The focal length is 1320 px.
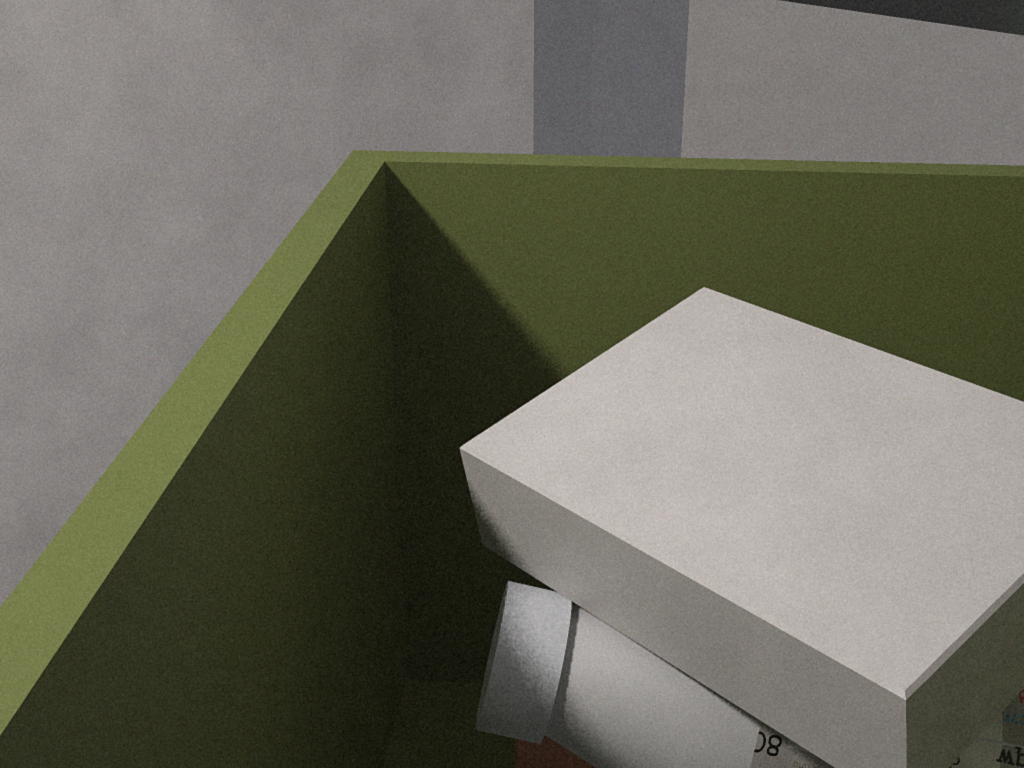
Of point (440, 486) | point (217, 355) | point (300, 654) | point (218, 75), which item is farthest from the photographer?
point (218, 75)

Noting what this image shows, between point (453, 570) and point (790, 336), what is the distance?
0.156 metres

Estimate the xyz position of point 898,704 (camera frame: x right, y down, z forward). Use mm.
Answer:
(58, 48, 196)

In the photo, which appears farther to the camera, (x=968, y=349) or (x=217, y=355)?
(x=968, y=349)

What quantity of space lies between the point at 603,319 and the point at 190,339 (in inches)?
17.58

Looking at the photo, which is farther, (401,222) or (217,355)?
(401,222)

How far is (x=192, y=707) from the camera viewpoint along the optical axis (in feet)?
0.667

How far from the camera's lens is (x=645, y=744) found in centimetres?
24.7

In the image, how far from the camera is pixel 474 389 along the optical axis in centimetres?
37.0

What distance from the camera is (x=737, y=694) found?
0.755 ft

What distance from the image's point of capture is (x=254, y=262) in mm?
765

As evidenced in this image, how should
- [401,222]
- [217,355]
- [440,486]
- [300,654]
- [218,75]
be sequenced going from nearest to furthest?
[217,355] < [300,654] < [401,222] < [440,486] < [218,75]

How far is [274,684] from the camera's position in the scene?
0.252 meters

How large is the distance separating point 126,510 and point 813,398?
0.137 metres

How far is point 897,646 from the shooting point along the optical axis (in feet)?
0.663

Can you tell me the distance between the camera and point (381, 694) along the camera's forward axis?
0.370 meters

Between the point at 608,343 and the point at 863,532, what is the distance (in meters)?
0.145

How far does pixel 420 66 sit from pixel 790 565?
0.631m

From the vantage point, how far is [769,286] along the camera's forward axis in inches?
13.74

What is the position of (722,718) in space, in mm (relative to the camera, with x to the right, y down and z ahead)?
(39, 62, 244)

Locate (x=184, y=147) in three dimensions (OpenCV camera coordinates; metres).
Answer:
(-0.177, -0.128, 0.711)

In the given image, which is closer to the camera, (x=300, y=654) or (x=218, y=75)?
(x=300, y=654)

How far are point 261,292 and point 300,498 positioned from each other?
43 mm
